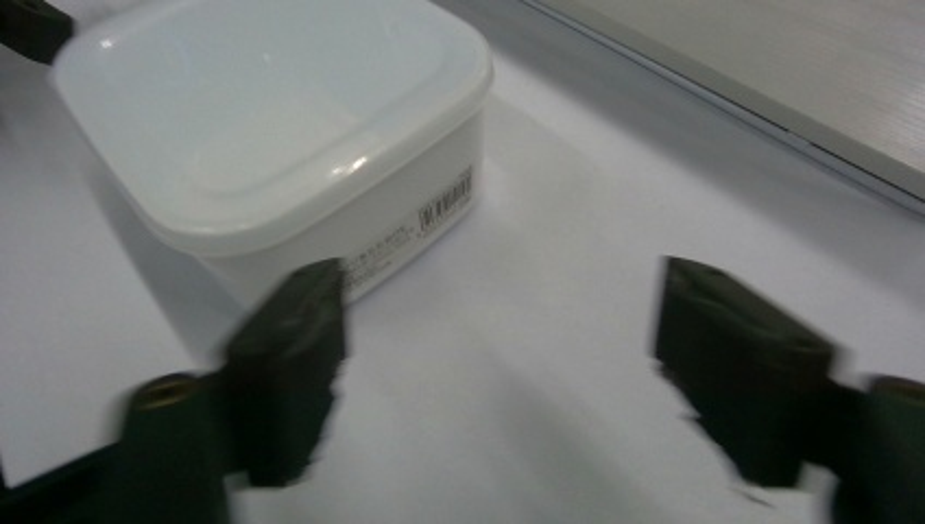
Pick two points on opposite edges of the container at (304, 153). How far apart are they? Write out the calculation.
Actual size ≈ 11.5 cm
Edges: (99, 151), (481, 151)
Size in the image = 481 - 99 = 382 px
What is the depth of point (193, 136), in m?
0.136
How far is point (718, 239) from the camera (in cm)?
18.6
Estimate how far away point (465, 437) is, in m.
0.150
